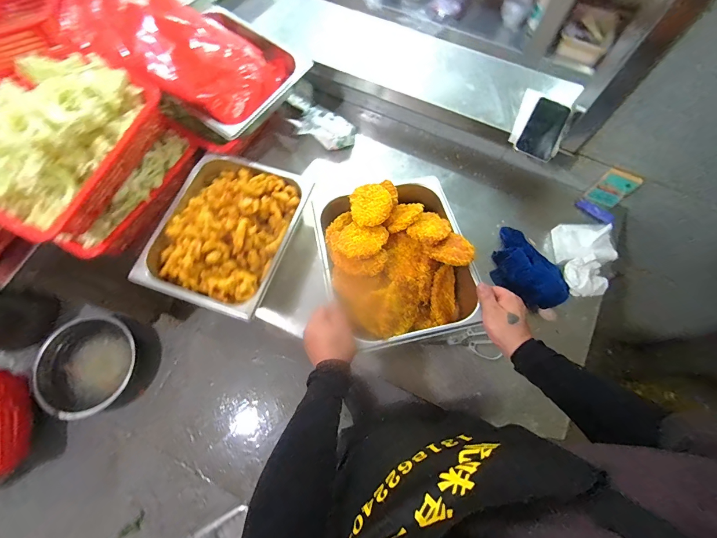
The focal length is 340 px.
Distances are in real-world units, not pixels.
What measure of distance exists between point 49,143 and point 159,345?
1131mm

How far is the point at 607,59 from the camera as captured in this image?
1.94 meters

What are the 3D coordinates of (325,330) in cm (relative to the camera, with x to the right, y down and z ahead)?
(-5.2, 9.5, 53.0)

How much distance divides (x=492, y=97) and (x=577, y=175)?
0.27 m

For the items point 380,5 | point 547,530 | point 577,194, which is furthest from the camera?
point 380,5

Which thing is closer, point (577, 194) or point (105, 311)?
point (577, 194)

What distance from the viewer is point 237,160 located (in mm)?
747

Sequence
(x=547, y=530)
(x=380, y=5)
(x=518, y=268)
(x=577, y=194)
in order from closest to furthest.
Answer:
(x=547, y=530)
(x=518, y=268)
(x=577, y=194)
(x=380, y=5)

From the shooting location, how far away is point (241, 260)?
0.69 meters

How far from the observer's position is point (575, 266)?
0.74 m

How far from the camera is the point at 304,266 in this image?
808 mm

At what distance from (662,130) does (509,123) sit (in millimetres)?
270

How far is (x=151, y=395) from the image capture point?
4.684 feet

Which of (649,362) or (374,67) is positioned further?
(649,362)

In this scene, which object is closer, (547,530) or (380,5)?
(547,530)

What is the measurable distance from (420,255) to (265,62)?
590 mm

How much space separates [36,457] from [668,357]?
2424mm

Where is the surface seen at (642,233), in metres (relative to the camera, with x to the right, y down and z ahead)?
(0.739, -0.091, 0.893)

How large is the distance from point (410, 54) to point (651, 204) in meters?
0.68

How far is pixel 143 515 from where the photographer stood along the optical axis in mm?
1306

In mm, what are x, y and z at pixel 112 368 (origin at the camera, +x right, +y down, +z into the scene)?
(-1023, 414, 1429)

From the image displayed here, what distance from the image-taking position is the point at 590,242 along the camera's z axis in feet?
2.42

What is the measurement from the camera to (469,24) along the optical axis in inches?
80.71
